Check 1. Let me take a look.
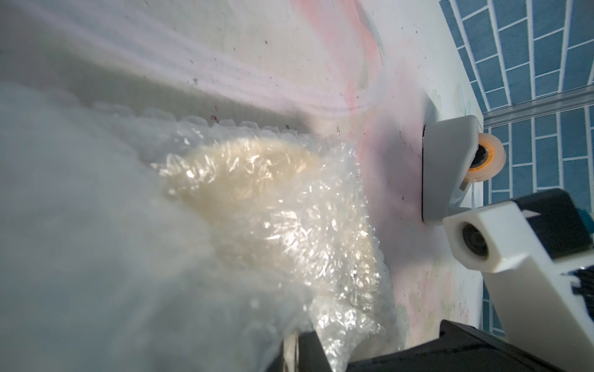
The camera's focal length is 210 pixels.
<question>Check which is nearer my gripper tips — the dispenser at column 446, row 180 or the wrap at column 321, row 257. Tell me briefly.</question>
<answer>It's the wrap that's closer.</answer>
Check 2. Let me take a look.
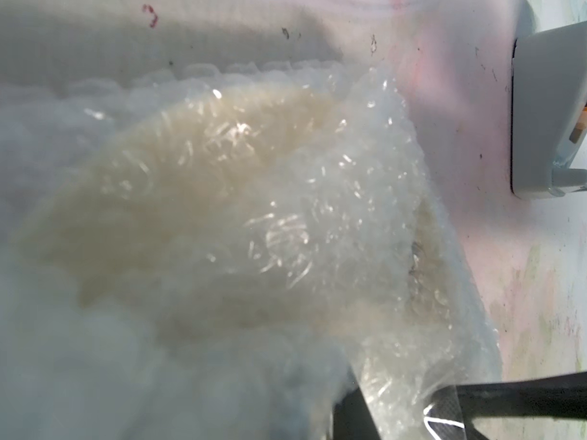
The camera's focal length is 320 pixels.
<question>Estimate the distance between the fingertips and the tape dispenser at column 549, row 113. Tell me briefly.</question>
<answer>The gap is 22.4 centimetres.</answer>
